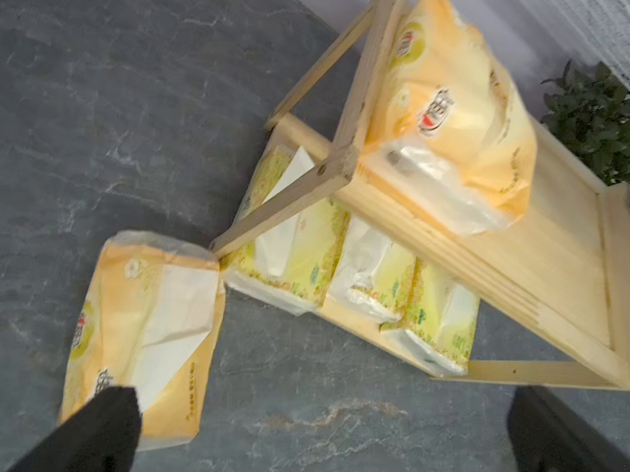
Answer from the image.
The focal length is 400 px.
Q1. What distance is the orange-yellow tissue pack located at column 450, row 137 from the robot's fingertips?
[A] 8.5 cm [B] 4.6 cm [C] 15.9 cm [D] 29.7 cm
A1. C

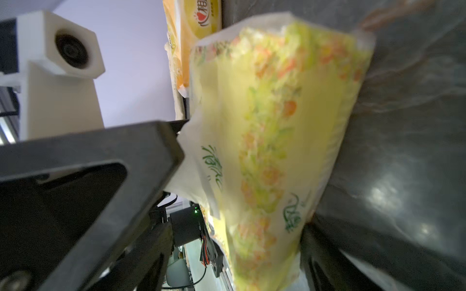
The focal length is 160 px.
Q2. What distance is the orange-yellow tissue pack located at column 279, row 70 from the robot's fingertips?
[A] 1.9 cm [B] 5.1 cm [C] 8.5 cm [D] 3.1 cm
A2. C

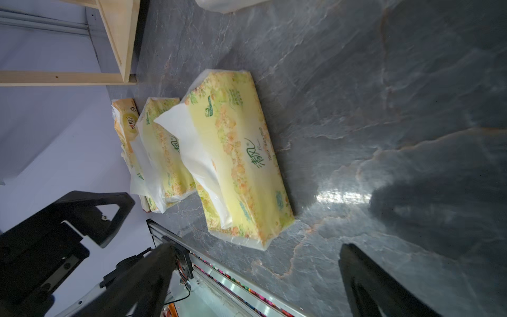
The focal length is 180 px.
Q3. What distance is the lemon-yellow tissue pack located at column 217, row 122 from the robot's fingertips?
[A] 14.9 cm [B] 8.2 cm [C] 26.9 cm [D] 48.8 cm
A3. B

